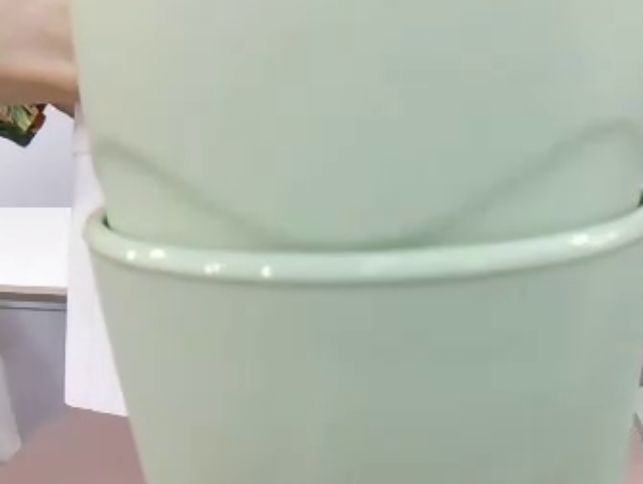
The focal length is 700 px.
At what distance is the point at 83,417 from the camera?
2.242ft

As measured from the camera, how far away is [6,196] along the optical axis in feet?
6.736

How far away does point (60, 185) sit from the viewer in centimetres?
236.8

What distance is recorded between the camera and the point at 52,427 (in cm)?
66.3

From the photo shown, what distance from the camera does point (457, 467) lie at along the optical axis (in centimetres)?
7.1

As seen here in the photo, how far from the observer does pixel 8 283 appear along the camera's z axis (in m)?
1.151

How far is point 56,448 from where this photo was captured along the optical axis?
0.623 m

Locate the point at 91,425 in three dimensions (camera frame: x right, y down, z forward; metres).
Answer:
(-0.238, 0.186, 0.672)

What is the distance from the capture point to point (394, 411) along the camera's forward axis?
0.068 m

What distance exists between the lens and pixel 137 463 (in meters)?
0.605
